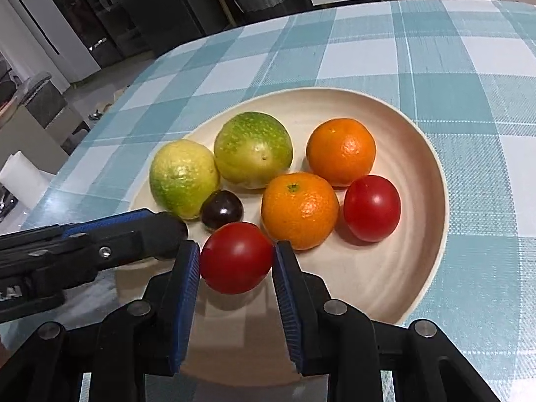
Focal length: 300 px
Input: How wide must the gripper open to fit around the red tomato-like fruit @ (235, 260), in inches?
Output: Somewhere near 1.2 inches.
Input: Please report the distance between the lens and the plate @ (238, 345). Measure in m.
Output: Depth: 0.135 metres.
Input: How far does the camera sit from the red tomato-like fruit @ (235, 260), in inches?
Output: Roughly 4.5 inches from the viewpoint.
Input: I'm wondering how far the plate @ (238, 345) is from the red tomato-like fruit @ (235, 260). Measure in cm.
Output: Around 5.6 centimetres, point to point.
